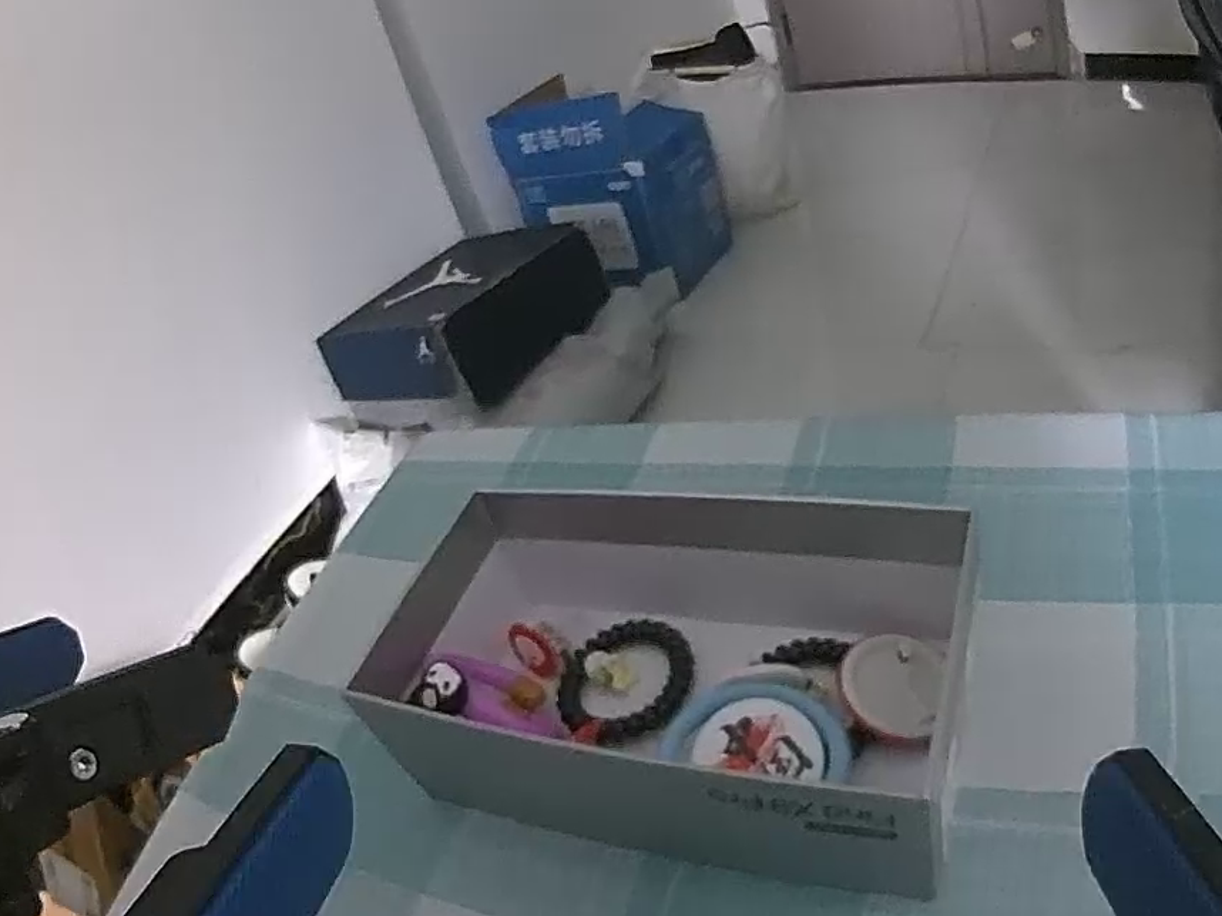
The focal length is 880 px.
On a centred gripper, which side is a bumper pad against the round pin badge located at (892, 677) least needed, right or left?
Left.
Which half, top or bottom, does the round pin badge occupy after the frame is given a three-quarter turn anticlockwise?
Bottom.
